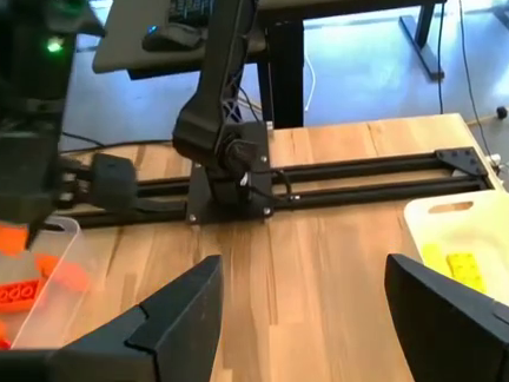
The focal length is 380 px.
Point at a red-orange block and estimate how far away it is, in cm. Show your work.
Location: (12, 297)
Edges: (13, 283), (17, 311)
Apparent span = √((17 - 13)² + (311 - 283)²) = 28 px
Real span ≈ 3.6 cm
Depth = focal length · real span / apparent span = 380 · 3.6 / 28 = 48.9 cm
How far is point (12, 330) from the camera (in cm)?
47.4
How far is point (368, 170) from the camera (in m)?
0.592
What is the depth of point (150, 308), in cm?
7.2
